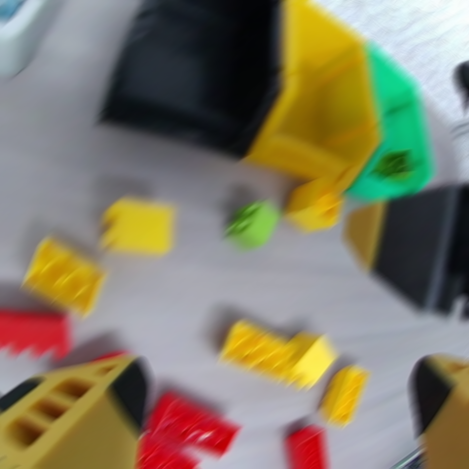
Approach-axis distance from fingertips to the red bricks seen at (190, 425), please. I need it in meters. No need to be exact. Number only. 0.06
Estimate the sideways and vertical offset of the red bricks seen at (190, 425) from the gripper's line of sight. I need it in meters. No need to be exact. left: 0.06 and down: 0.14
